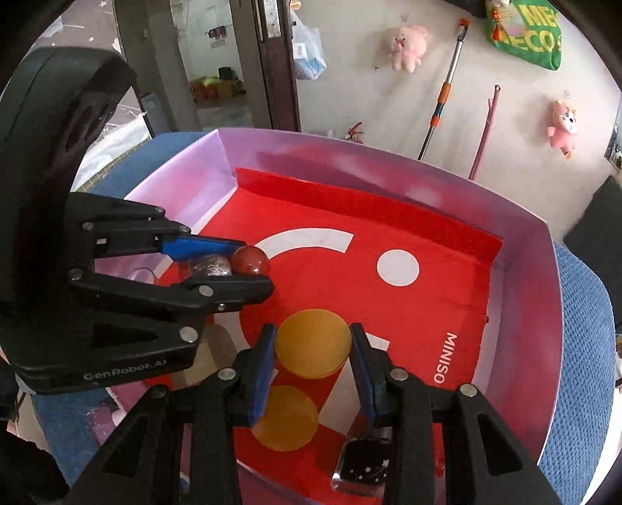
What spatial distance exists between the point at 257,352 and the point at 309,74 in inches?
32.50

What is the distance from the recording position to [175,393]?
2.66 inches

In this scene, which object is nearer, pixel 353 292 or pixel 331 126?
pixel 353 292

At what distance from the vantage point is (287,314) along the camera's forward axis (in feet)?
0.527

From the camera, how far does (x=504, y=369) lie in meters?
0.103

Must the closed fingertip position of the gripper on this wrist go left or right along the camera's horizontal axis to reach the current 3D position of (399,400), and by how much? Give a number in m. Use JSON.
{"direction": "right", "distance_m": 0.029}

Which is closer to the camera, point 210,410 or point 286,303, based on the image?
point 210,410

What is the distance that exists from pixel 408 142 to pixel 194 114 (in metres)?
1.995

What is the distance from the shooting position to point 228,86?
9.601 ft

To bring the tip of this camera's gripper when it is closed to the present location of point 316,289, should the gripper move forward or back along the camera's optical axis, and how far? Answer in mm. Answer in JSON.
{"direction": "forward", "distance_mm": 41}

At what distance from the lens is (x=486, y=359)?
0.397 ft

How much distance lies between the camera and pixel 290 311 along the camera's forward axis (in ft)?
0.532

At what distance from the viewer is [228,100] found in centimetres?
310.6

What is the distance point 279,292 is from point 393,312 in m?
0.081

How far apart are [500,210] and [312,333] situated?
152 millimetres

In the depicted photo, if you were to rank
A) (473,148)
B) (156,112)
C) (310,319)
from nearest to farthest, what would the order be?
(310,319) < (473,148) < (156,112)

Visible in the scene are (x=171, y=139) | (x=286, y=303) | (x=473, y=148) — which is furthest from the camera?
(x=473, y=148)

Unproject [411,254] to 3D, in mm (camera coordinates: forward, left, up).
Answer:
(174, -77, 12)

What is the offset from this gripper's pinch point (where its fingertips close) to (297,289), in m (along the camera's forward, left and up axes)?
(0.042, 0.011, 0.022)

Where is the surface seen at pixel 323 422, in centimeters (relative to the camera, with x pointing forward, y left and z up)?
(11.9, -0.7, -9.0)

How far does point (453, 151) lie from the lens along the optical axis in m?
0.895

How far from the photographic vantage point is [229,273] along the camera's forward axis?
0.429 ft

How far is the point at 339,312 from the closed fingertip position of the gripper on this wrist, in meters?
0.035

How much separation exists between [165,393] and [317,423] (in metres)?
0.079

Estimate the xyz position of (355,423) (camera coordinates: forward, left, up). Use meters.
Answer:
(0.115, -0.025, -0.088)

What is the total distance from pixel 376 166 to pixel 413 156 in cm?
113.8

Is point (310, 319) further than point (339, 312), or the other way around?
point (339, 312)
